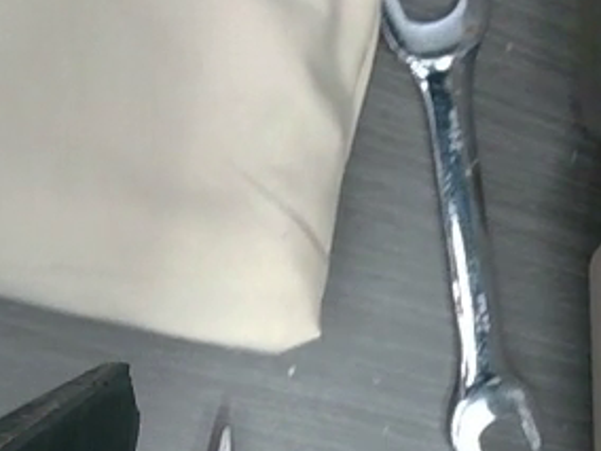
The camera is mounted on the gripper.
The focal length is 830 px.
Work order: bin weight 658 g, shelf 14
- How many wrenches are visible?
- There is one wrench.
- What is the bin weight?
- 658 g
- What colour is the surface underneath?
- Grey
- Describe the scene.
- A shiny wrench lies on a flat grey surface, with both ends partly cut off by the frame. Beside it, on the left, is a smooth cream item that looks like fabric. A dark shape and a narrow pointed tip show at the bottom edge.
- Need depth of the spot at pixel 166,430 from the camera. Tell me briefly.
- The spot at pixel 166,430 sits about 350 millimetres away.
